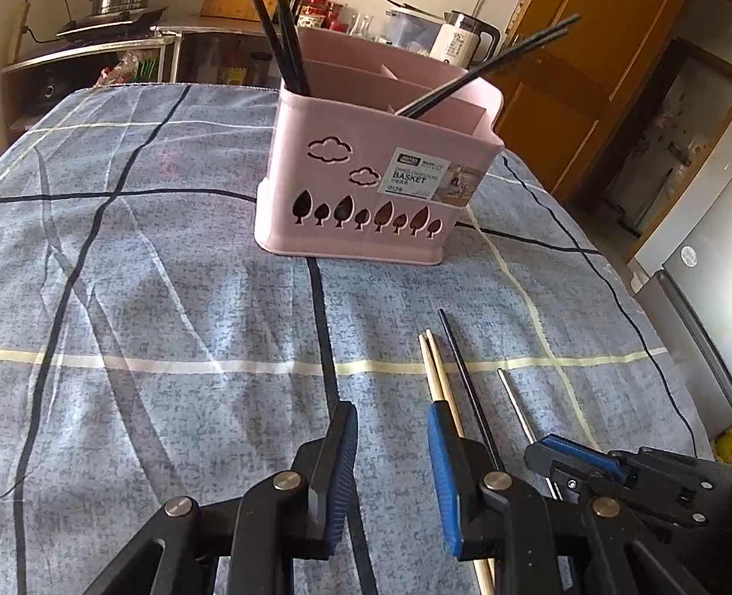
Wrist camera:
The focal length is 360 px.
Hey, which is nearer the camera, point x=179, y=111 or point x=596, y=121?
Answer:
Point x=179, y=111 and point x=596, y=121 differ in depth, and the closer of them is point x=179, y=111.
Figure out whether point x=393, y=250 or point x=480, y=234 is nearer the camera.
Answer:
The nearer to the camera, of point x=480, y=234 and point x=393, y=250, is point x=393, y=250.
Out of point x=185, y=103 and point x=106, y=200, which is closer in?
Answer:
Between point x=185, y=103 and point x=106, y=200, the lens is nearest to point x=106, y=200.
Report the depth value at point x=96, y=267. (in centimeters)
Answer:
The estimated depth of point x=96, y=267 from the camera is 18.5 centimetres.
how far apart point x=480, y=234 and point x=106, y=200
(in centimeters)
Answer:
The straight-line distance between point x=480, y=234 and point x=106, y=200 is 33.5 centimetres.
